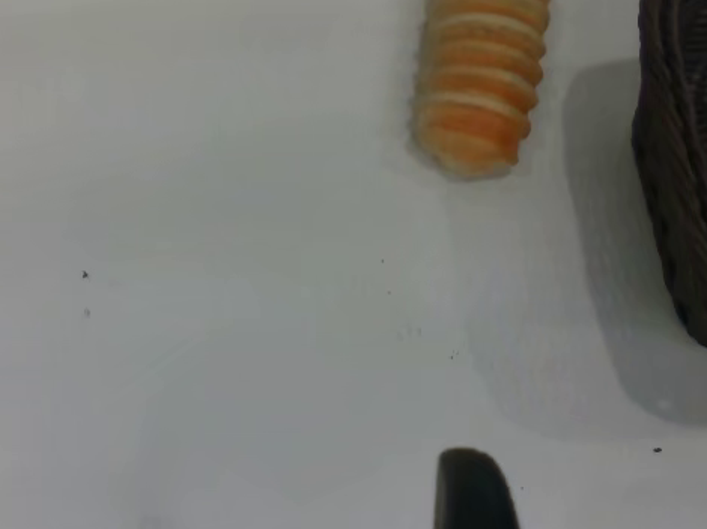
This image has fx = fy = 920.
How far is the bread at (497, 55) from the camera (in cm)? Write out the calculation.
Real span ≈ 6.4 cm
Edge pixels: (420, 46), (542, 61)
Span in pixels = √((542 − 420)² + (61 − 46)²) = 123 px
Depth = focal length × real span ÷ span in pixels = 920 × 6.4 ÷ 123 = 47.9 cm
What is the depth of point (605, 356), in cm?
46.3
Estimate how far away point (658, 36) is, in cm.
40.7
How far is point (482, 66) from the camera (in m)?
0.47
